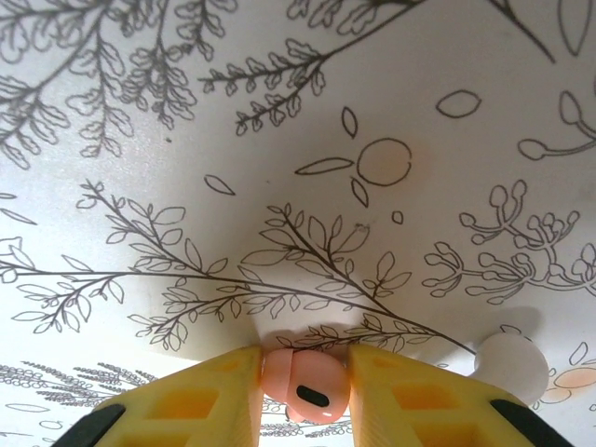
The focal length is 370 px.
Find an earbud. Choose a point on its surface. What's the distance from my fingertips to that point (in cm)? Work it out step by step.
Where the fingertips would meet: at (305, 361), depth ≈ 9.3 cm
Earbud: at (309, 381), depth ≈ 8.6 cm
Ahead = object depth - fingertip depth = 8.6 - 9.3 = -0.7 cm
Right of the fingertips ≈ 0.1 cm
Down from the fingertips ≈ 0.2 cm
Distance = sqrt(ahead^2 + right^2 + down^2) = sqrt((-0.7)^2 + 0.1^2 + 0.2^2) = 0.7 cm
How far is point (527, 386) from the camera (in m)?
0.080
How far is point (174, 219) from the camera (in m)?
0.066
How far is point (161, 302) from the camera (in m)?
0.079
